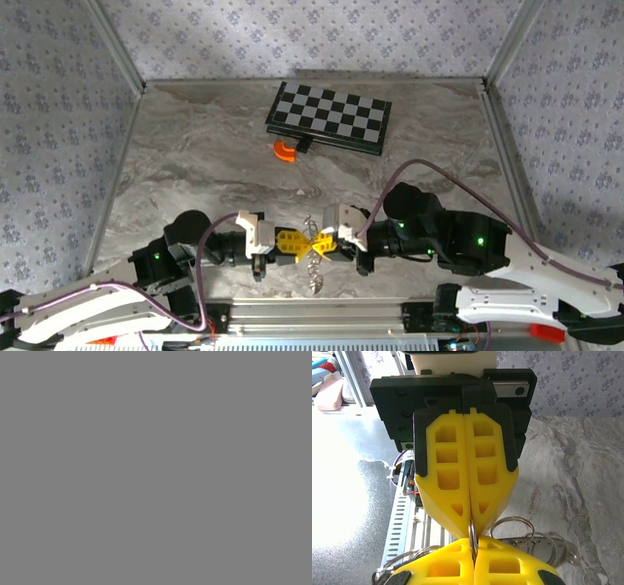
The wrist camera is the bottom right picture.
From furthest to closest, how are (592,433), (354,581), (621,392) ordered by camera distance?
(621,392) → (592,433) → (354,581)

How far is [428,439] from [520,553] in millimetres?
67

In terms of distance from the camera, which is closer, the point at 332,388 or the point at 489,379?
the point at 489,379

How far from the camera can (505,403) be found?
0.456ft

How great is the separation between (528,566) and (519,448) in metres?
0.107

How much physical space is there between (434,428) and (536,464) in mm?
506

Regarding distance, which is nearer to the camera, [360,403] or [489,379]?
[489,379]

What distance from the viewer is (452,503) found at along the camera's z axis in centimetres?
9.3

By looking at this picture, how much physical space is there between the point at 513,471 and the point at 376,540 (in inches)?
15.85

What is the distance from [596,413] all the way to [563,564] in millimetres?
654

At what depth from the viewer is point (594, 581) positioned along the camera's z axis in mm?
376

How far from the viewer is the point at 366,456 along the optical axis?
55.3cm

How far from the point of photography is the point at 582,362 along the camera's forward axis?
2.097ft

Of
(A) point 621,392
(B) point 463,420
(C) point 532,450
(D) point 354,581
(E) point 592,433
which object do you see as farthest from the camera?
(A) point 621,392

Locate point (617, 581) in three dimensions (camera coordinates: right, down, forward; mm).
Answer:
(286, 217, 377)

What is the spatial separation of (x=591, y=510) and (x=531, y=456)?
209 millimetres

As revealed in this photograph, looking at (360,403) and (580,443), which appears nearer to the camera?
(580,443)

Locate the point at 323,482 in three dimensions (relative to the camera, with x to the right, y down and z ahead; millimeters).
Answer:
(-350, 35, 494)

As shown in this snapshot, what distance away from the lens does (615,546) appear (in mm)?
421

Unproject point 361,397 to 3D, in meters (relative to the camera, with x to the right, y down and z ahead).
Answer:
(-0.348, -0.231, 0.673)

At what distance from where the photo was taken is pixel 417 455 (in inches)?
3.89

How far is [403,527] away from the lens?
0.430 metres

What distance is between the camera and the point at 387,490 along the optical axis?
0.488 meters
